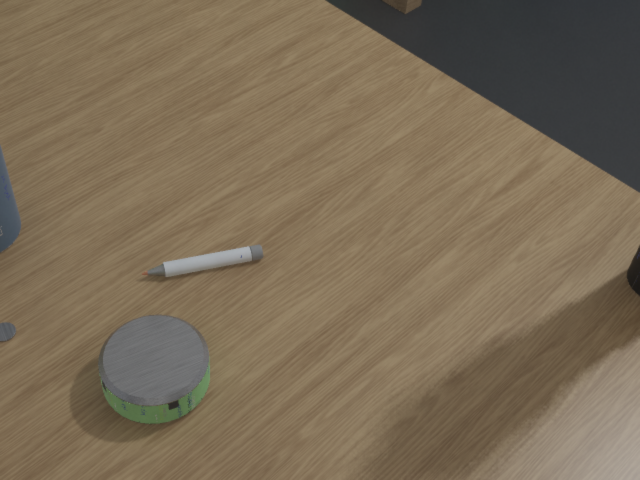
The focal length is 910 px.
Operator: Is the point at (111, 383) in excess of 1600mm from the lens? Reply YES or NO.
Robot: NO.
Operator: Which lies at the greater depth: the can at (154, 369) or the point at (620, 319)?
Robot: The point at (620, 319).
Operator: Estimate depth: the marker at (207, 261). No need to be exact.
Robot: 801mm.
